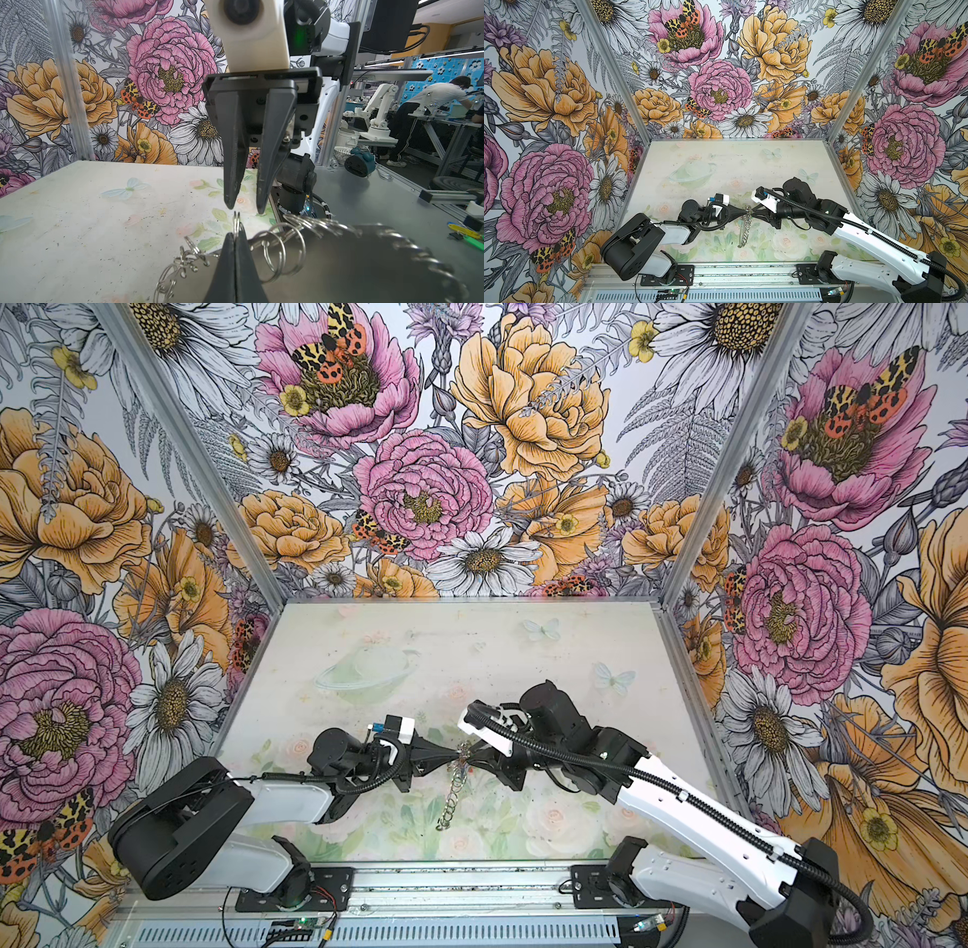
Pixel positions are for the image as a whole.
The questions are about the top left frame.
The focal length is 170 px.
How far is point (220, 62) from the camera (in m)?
0.633
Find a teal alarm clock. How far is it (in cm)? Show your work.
Pixel: (360, 161)
Opposite edges: (355, 174), (367, 150)
Size in the image = sqrt((367 - 355)^2 + (174 - 150)^2) = 27 px
True size: about 9.9 cm
Depth = focal length * true size / size in the image = 170 * 9.9 / 27 = 62.3 cm
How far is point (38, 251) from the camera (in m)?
0.312
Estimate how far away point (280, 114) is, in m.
0.117
